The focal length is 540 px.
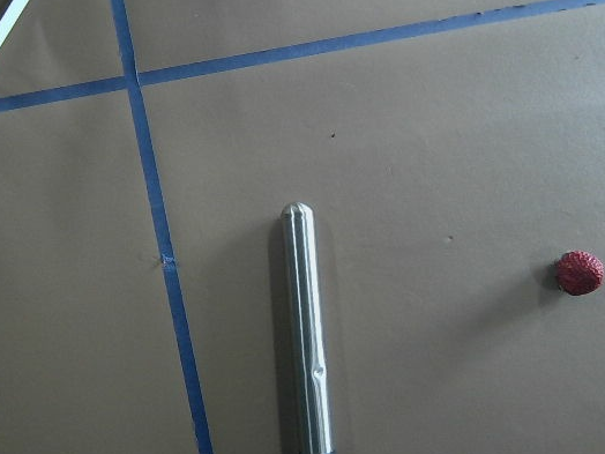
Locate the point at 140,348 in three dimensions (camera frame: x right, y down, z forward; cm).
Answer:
(-11.5, 8.6, 37.8)

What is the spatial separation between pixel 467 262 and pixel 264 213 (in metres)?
0.15

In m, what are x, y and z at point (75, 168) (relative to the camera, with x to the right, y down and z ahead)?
(-0.163, -0.042, 0.381)

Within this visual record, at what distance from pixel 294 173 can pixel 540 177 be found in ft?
0.61

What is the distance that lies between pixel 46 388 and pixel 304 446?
0.18 m

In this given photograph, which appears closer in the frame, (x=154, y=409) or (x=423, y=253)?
(x=154, y=409)

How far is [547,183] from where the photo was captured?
0.41 meters

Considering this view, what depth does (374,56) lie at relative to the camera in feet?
1.34

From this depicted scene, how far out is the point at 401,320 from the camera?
0.40m

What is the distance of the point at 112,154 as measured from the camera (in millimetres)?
384

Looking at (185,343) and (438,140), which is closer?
(185,343)

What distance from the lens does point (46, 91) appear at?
382 millimetres

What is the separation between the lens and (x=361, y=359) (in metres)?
0.39

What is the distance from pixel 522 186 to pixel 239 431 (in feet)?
0.91

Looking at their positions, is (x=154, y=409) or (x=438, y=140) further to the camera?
(x=438, y=140)

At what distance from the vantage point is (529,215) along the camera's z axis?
0.41 meters

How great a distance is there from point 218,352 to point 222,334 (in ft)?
0.04

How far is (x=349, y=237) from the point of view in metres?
0.40

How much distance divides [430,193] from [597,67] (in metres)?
0.17

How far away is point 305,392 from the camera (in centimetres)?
37.4

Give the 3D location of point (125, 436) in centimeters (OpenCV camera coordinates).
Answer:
(-12.5, 14.7, 37.3)
